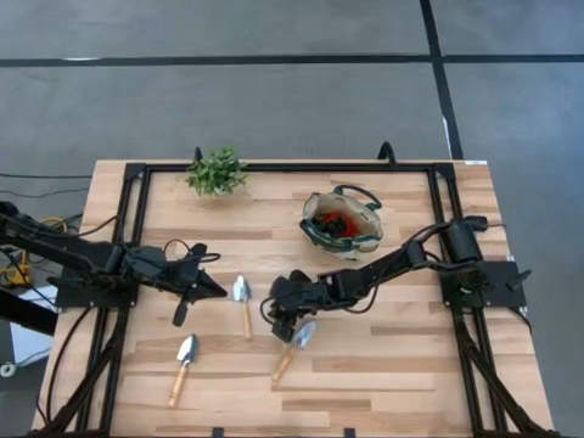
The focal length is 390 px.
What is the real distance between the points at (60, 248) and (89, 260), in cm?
5.8
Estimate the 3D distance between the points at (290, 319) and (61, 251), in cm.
50.9
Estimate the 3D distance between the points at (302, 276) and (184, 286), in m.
0.307
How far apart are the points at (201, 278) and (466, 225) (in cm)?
54.4
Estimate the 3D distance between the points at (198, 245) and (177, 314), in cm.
16.6
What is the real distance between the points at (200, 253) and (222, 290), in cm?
9.5
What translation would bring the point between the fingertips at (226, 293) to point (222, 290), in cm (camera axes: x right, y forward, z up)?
-1.0, -0.8, 1.0
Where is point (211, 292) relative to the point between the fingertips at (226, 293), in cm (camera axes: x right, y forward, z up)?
-3.1, -2.5, 0.7
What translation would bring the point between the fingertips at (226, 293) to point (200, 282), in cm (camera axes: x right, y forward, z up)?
-5.8, -1.1, 2.7
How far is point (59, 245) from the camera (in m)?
0.762
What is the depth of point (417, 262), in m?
0.694
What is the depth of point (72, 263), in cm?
86.3
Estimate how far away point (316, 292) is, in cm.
81.6
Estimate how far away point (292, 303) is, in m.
0.814
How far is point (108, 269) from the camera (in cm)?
79.0
